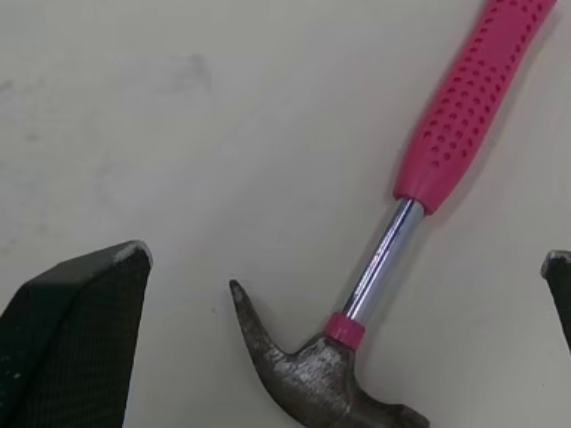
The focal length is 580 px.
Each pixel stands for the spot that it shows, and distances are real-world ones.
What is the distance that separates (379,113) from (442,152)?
0.106 feet

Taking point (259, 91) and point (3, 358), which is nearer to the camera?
point (3, 358)

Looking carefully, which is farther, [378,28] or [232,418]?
[378,28]

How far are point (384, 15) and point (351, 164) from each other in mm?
63

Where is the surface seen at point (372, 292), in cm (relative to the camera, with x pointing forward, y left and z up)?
(18.5, -2.8, -2.5)

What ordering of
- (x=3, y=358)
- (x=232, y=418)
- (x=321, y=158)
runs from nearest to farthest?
(x=3, y=358) < (x=232, y=418) < (x=321, y=158)

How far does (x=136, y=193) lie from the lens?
20.7cm

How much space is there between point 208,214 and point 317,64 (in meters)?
0.07

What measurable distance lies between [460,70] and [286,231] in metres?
0.08

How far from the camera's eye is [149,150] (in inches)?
8.34

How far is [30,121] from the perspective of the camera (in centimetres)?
21.7

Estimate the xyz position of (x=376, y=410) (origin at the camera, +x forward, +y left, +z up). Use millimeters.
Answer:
(169, -27, -58)

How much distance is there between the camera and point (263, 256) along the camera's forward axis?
19.9cm

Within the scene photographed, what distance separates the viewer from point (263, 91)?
21.7cm

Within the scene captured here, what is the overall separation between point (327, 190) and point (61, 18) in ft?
0.41

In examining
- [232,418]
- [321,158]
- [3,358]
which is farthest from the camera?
[321,158]

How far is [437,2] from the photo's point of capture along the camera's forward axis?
22.4 centimetres

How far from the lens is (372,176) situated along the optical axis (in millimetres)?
206

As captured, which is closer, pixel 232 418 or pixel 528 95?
pixel 232 418

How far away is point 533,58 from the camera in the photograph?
0.708 feet

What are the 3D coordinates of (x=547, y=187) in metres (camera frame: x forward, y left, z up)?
(0.201, -0.093, 0.009)

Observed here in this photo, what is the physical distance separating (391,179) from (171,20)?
0.345ft

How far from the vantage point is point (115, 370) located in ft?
0.28
